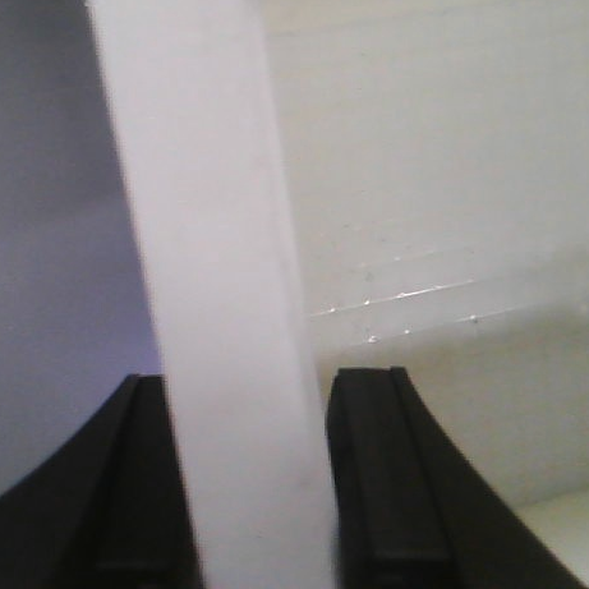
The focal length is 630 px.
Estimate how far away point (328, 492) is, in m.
0.08
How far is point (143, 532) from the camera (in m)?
0.08
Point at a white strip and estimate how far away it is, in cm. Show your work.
Pixel: (182, 53)
Opposite edges: (151, 293), (295, 264)
Size in the image = √((295 - 151)² + (293 - 264)²) = 147 px
Physical size ≈ 1.9 cm
Distance = focal length · physical size / size in the image = 630 · 1.9 / 147 = 8.1 cm
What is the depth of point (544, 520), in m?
0.31
